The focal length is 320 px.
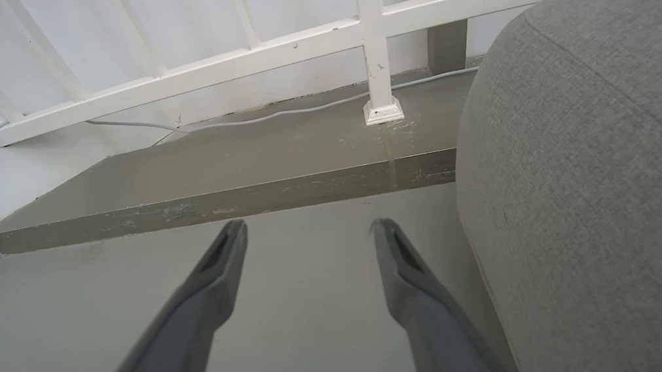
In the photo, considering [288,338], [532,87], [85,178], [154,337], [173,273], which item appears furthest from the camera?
[85,178]

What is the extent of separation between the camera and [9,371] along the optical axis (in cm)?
46.3

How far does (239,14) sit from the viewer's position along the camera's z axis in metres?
0.520

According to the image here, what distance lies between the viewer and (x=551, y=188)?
0.195m

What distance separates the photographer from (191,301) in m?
0.073

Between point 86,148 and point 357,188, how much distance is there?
0.730 metres

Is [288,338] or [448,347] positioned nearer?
[448,347]

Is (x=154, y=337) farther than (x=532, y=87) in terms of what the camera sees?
No

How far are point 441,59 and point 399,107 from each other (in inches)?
7.61

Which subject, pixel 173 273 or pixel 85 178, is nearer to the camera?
pixel 173 273

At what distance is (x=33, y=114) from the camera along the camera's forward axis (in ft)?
2.081

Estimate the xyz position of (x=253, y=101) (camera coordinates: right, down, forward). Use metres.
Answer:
(-0.209, -0.226, 0.858)

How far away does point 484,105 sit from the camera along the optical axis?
284mm

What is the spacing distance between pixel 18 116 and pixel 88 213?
0.890ft

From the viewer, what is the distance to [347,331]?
41.6cm

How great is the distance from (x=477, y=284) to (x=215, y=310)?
1.377ft

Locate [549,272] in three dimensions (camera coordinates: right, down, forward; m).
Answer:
(0.128, 0.051, 0.196)

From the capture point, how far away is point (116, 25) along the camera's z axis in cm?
72.7

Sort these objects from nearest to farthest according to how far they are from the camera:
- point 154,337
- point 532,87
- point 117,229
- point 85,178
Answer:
point 154,337 → point 532,87 → point 117,229 → point 85,178

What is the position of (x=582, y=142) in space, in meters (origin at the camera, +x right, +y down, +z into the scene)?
(0.132, -0.023, 0.180)

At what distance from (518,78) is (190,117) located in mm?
831

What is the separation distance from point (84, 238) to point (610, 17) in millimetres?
891

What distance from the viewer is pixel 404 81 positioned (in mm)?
751
